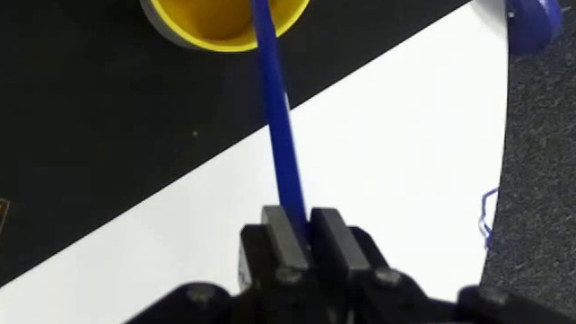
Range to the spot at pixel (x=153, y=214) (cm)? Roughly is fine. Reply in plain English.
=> The distance between the lens and the spot at pixel (x=153, y=214) is 39 cm.
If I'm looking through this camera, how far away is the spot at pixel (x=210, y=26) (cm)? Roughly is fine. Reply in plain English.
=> The range from the camera to the spot at pixel (x=210, y=26) is 37 cm.
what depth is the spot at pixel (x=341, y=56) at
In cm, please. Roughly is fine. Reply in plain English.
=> The spot at pixel (x=341, y=56) has a depth from the camera of 40 cm.
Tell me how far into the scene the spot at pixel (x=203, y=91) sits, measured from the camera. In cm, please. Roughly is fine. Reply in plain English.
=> The range from the camera to the spot at pixel (x=203, y=91) is 38 cm.
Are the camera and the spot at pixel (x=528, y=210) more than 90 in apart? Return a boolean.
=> False
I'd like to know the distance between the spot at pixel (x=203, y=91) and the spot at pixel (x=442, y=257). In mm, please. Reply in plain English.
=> Straight-line distance, the spot at pixel (x=203, y=91) to the spot at pixel (x=442, y=257): 205 mm.
